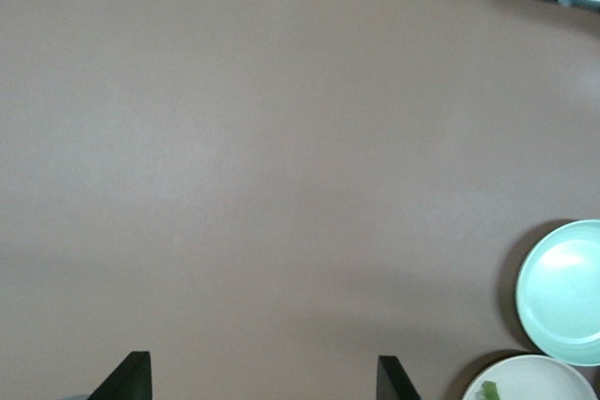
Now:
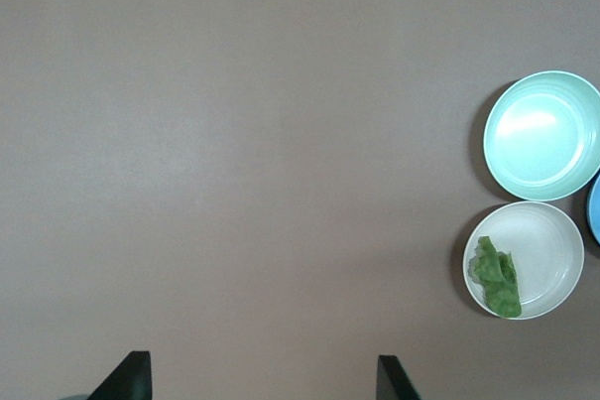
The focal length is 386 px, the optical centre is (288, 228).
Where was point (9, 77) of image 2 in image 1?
[8, 32]
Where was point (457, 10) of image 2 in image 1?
[527, 125]
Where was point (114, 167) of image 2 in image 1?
[93, 169]
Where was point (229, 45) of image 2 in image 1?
[271, 79]
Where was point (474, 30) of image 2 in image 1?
[539, 151]
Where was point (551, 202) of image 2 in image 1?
[577, 368]
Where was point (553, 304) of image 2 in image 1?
out of view
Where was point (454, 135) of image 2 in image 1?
[488, 257]
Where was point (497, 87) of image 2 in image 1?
[547, 220]
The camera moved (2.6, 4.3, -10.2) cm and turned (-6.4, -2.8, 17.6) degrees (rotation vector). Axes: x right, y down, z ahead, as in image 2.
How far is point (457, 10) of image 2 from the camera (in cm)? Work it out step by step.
In image 1: (527, 125)
Lens distortion: small
Without the rotation = (527, 125) rotated by (6.4, 2.8, -17.6) degrees = (513, -4)
Disparity in x = 513 − 457 = 56 px
Pixels from centre = 513 − 288 = 225 px
Depth = (focal length × move right − pixels from centre × move ahead) ÷ disparity = (386 × 2.6 − 225 × (-10.2)) ÷ 56 = (1003.6 − (-2295)) ÷ 56 = 3298.6 ÷ 56 = 58.9 cm
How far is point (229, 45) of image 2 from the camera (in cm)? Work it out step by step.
In image 1: (271, 79)
Lens distortion: small
Without the rotation = (271, 79) rotated by (6.4, 2.8, -17.6) degrees = (236, 38)
Disparity in x = 236 − 229 = 7 px, too small to triangulate
Depth by eye ≈ 59.1 cm
